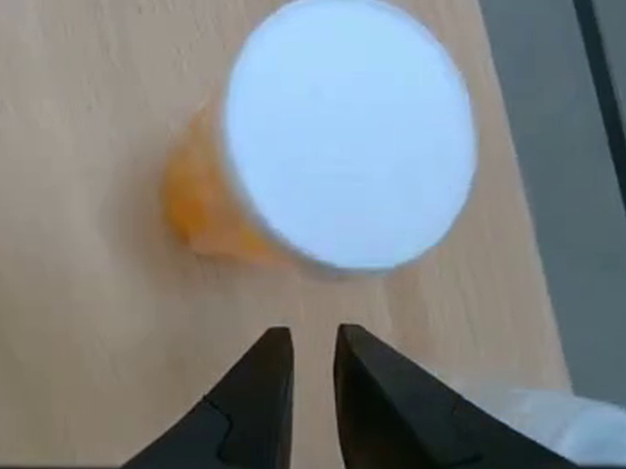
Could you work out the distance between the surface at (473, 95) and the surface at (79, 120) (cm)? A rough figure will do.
12 centimetres

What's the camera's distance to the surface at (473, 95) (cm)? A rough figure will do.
19 centimetres

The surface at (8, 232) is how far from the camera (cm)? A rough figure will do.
13 centimetres

